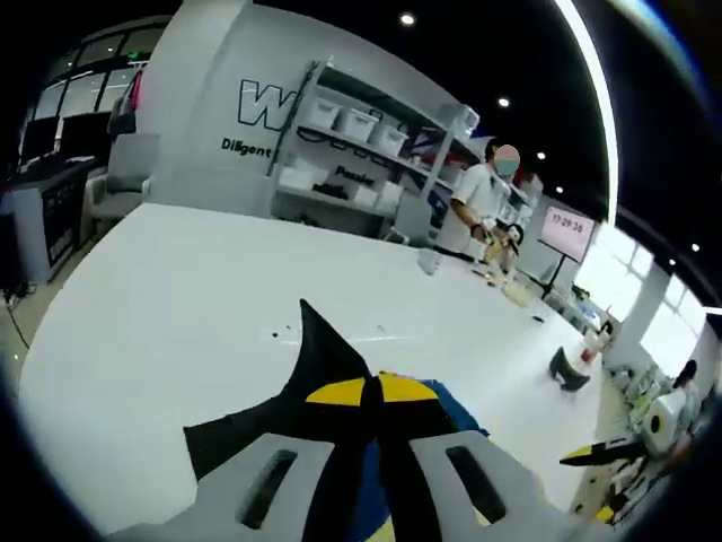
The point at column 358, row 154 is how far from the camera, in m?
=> Around 2.535 m.
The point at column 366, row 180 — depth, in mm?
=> Its depth is about 2741 mm.
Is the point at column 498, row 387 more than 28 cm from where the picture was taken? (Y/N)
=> Y.
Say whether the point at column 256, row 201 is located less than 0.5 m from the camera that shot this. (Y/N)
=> N.
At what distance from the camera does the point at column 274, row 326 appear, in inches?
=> Maybe 15.3 in.
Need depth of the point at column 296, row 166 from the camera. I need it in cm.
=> That's 191.3 cm.
